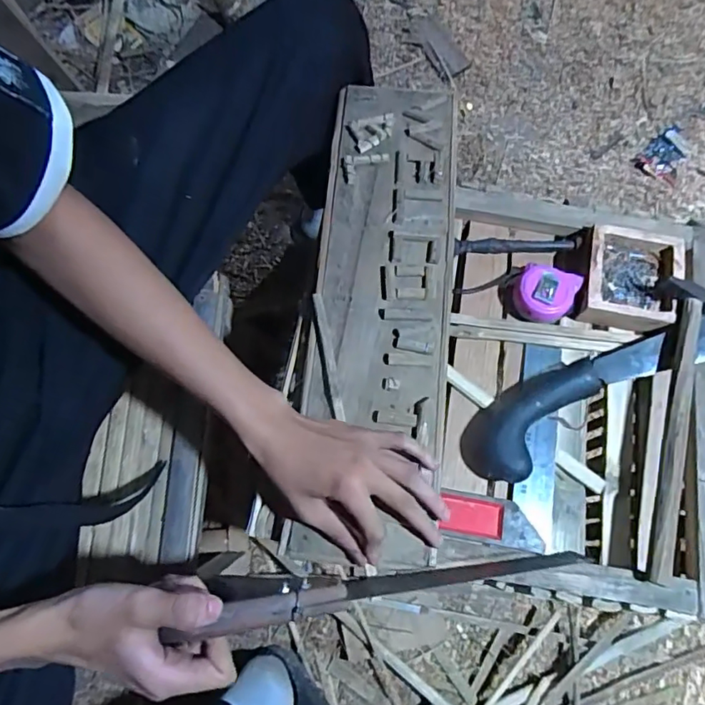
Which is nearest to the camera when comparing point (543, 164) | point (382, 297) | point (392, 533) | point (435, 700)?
point (392, 533)

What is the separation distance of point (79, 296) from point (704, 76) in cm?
129.6

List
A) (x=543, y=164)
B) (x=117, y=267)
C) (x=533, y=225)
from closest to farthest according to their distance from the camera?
(x=117, y=267) < (x=533, y=225) < (x=543, y=164)

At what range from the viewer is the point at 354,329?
0.520 metres

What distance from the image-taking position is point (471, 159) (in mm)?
1071

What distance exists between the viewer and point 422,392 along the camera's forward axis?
0.496m

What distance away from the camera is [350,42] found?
1.839 ft

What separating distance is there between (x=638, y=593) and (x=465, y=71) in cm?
101.9

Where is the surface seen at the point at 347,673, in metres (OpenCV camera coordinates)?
(-0.007, 0.474, 0.796)

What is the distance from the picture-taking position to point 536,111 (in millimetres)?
1103

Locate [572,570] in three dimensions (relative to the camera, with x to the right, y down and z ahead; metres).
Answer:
(0.191, 0.189, 0.467)

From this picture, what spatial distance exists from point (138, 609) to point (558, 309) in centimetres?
44.6

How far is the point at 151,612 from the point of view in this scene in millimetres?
348

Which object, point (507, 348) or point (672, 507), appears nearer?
point (672, 507)

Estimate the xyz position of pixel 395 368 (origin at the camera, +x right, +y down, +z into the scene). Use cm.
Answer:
(4.0, 1.5, 50.3)

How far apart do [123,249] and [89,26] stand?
40.78 inches

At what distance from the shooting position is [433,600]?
0.795 metres

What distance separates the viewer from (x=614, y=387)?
531mm

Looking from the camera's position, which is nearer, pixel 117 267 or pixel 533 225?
pixel 117 267

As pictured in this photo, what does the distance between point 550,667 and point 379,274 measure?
64.8cm

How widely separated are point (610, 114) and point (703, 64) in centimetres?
23.8

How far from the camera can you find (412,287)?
0.526 m

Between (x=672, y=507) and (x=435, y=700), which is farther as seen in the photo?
(x=435, y=700)
